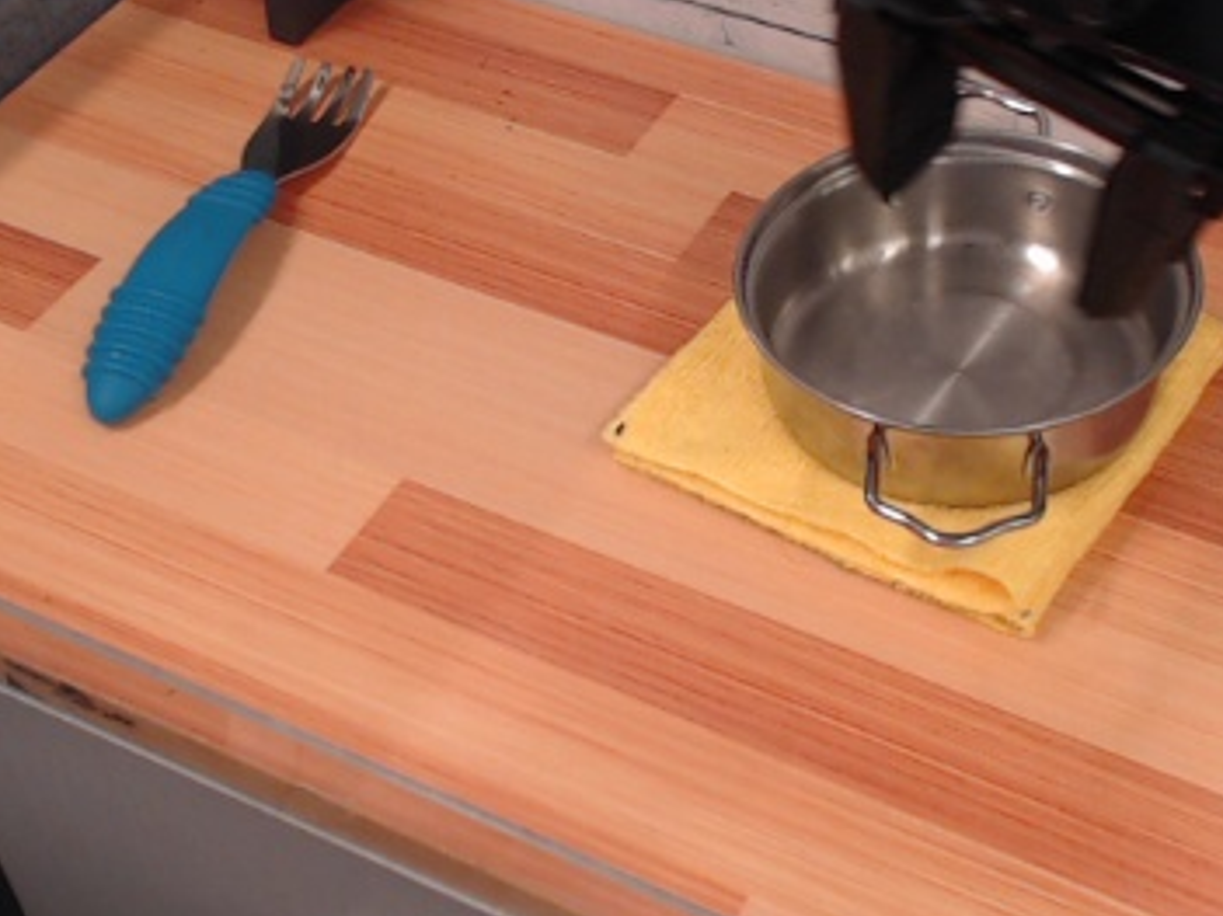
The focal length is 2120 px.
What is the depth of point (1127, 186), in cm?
38.5
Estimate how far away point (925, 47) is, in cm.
41.6
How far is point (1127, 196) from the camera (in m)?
0.387
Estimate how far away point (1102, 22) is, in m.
0.371
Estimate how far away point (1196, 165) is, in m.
0.373
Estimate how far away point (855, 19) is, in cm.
40.4
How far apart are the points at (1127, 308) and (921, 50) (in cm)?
6.4
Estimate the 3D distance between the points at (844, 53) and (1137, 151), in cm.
6.5
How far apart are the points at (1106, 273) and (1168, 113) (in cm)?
3.5
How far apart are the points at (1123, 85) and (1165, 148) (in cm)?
2.0
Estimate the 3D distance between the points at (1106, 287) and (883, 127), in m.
0.054
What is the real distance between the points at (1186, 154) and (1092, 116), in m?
0.025
